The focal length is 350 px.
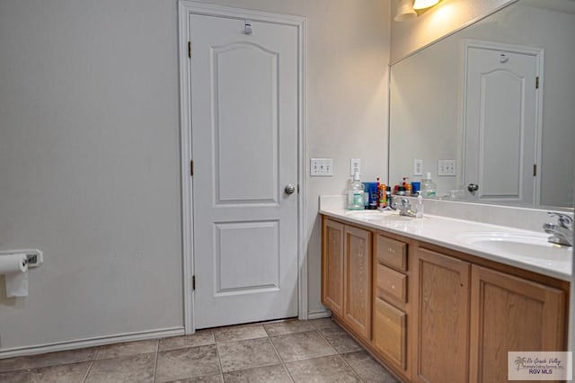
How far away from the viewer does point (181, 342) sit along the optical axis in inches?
83.0

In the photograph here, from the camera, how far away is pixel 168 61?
6.88 feet

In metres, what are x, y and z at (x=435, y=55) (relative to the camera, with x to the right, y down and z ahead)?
(0.92, -0.85, 2.16)

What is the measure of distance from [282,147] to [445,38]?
1.18 meters

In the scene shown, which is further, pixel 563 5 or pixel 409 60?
pixel 409 60

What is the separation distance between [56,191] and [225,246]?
1.02m

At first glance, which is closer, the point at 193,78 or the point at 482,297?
the point at 482,297

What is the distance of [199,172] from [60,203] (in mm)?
787

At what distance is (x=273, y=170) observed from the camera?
7.64ft

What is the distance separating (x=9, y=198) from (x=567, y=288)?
2.46m

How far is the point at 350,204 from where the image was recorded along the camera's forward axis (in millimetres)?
2438

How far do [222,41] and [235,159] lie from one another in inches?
29.1

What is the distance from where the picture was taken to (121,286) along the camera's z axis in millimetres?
2084

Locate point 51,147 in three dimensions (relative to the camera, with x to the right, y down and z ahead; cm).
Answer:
(-131, -24, 194)

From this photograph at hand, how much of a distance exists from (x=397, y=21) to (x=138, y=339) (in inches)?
105

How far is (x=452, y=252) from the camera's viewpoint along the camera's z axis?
4.18ft

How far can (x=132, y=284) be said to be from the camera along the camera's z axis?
2.10 m

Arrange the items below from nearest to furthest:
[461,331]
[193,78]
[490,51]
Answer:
[461,331]
[490,51]
[193,78]

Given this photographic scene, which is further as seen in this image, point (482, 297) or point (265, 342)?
point (265, 342)

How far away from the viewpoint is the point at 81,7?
195 cm

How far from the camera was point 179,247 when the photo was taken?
217 cm

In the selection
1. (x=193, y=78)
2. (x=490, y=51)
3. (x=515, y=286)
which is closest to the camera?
(x=515, y=286)

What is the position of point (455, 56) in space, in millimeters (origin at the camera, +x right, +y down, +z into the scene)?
(969, -778, 2006)
